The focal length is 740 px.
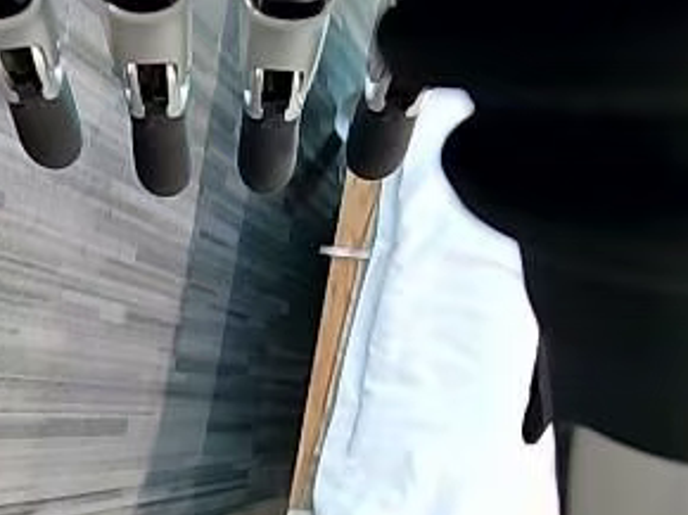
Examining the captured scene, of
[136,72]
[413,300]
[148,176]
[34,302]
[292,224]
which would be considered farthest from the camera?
[292,224]

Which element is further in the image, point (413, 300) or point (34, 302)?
point (413, 300)

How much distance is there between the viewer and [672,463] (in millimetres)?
84

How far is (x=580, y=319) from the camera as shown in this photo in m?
0.08

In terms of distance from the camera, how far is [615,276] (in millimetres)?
74

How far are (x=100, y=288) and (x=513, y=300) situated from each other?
56.1cm

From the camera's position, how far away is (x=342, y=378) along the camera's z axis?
1058 millimetres

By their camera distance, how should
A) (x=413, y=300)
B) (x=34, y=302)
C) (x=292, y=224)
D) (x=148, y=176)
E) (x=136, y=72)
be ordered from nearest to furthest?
(x=136, y=72), (x=148, y=176), (x=34, y=302), (x=413, y=300), (x=292, y=224)

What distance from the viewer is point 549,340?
8.9 cm

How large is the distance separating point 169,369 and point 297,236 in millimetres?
449

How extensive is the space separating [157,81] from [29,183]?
760mm

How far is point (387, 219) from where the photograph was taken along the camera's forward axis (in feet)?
3.52

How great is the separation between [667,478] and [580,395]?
13mm

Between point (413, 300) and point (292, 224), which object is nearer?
point (413, 300)

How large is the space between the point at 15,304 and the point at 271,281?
0.62 metres

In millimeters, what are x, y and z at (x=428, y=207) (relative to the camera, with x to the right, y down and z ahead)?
(114, -66, 1061)

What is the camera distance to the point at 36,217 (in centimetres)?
85.6

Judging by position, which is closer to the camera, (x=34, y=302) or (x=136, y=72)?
(x=136, y=72)

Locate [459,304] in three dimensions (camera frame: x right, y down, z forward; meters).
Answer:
(0.157, 0.068, 1.046)

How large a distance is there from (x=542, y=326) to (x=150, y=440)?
1.09m

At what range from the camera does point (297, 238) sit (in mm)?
1479

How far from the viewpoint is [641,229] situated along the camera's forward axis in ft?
0.23

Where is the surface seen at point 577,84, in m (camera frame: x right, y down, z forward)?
(0.019, -0.014, 0.067)
